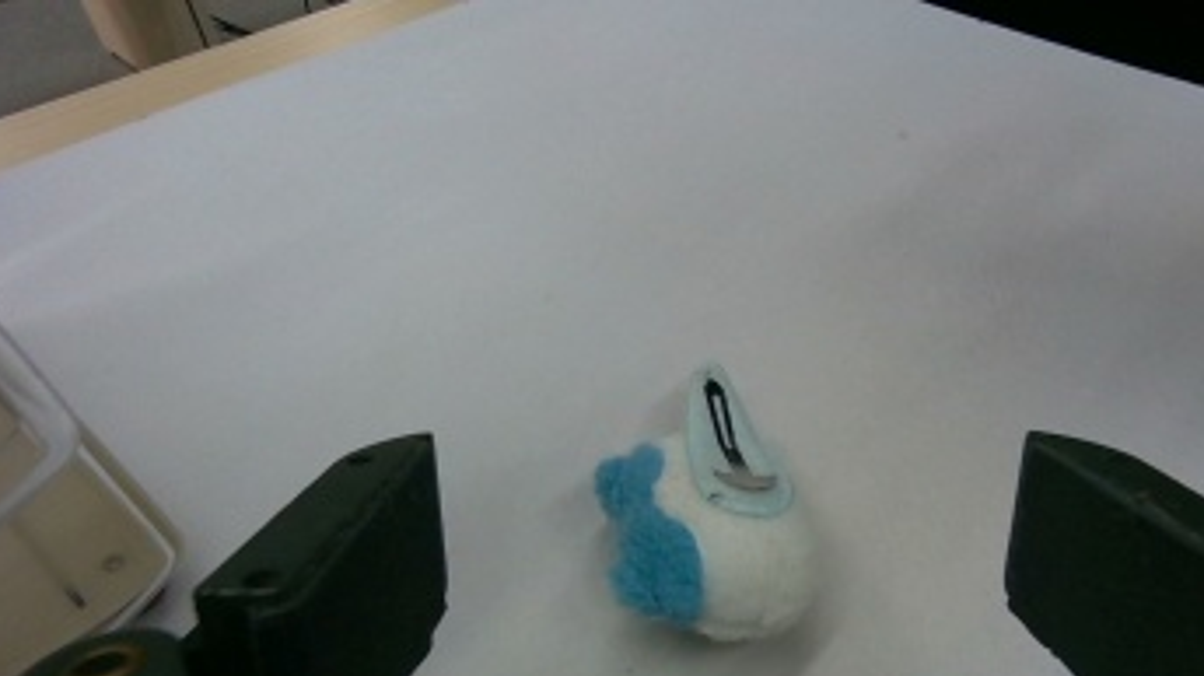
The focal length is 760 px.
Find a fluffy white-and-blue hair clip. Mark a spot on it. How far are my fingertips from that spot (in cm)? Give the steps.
Where the fingertips would meet: pixel (729, 471), depth ≈ 11.4 cm
Fluffy white-and-blue hair clip: pixel (712, 565), depth ≈ 18.8 cm
Forward = object depth - fingertip depth = 18.8 - 11.4 = 7.4 cm
Right of the fingertips ≈ 0.2 cm
Down from the fingertips ≈ 2.8 cm
Total distance = √(forward² + right² + down²) = √(7.4² + 0.2² + 2.8²) = 7.9 cm
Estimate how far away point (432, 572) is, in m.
0.085
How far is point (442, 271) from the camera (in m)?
0.307
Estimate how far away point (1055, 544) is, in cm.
8.8
